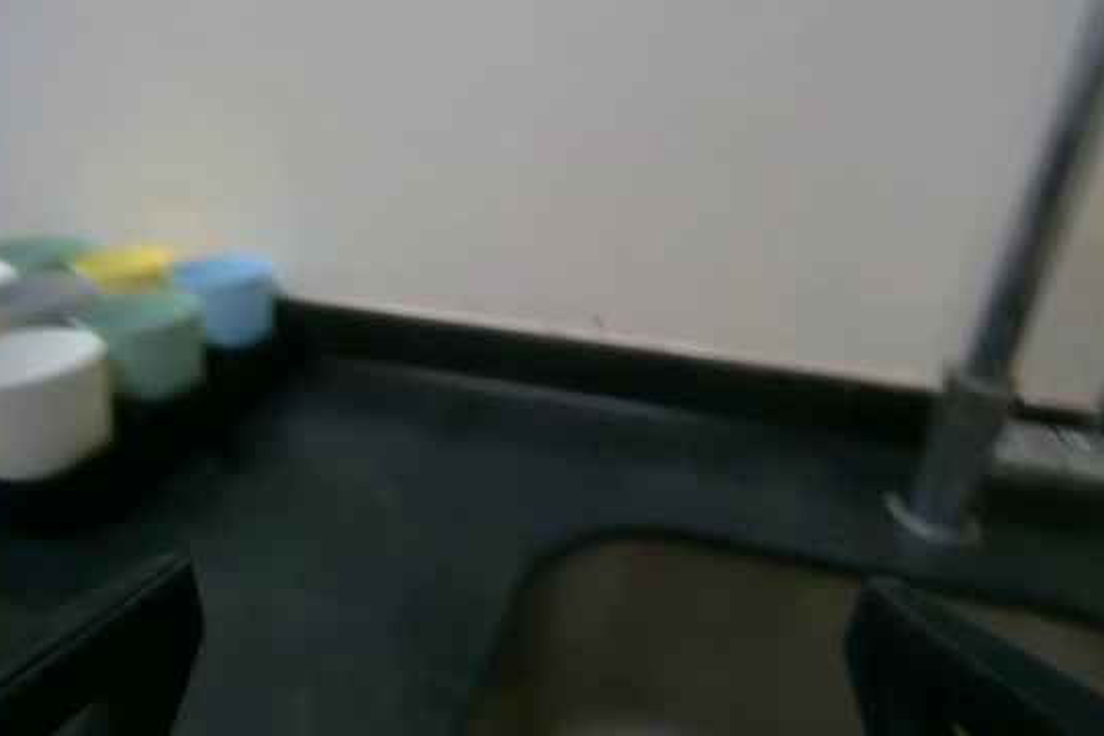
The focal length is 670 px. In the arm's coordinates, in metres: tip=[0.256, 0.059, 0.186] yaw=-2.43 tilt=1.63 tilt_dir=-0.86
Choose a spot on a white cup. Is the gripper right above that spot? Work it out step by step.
White cup: at (27, 385)
Spot straight below the gripper: below the picture
Gap right in the picture ≈ -0.254 m
Gap up in the picture ≈ 0.217 m
Picture right, in the arm's axes = (cos(yaw), sin(yaw)) = (cos(-2.43), sin(-2.43)) = (-0.757, -0.653)
Picture up, in the arm's axes = (-sin(yaw), cos(yaw)) = (0.653, -0.757)
Move = gap right × picture right + gap up × picture up = -0.254 × (-0.757, -0.653) + 0.217 × (0.653, -0.757) = (0.334, 0.002) m
Goal = tip + move = (0.256, 0.059) + (0.334, 0.002) = (0.590, 0.061) m
Distance to move = √(0.334² + 0.002²) = 0.334 m
Lined up (within 0.02 m)? 0.334 ≥ 0.02, so no
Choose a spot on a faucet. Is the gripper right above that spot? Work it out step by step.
Faucet: at (968, 442)
Spot straight below the gripper: below the picture
Gap right in the picture ≈ 0.232 m
Gap up in the picture ≈ 0.233 m
Picture right, in the arm's axes = (cos(yaw), sin(yaw)) = (cos(-2.43), sin(-2.43)) = (-0.757, -0.653)
Picture up, in the arm's axes = (-sin(yaw), cos(yaw)) = (0.653, -0.757)
Move = gap right × picture right + gap up × picture up = 0.232 × (-0.757, -0.653) + 0.233 × (0.653, -0.757) = (-0.023, -0.328) m
Goal = tip + move = (0.256, 0.059) + (-0.023, -0.328) = (0.233, -0.269) m
Distance to move = √((-0.023)² + (-0.328)²) = 0.329 m
Lined up (within 0.02 m)? 0.329 ≥ 0.02, so no
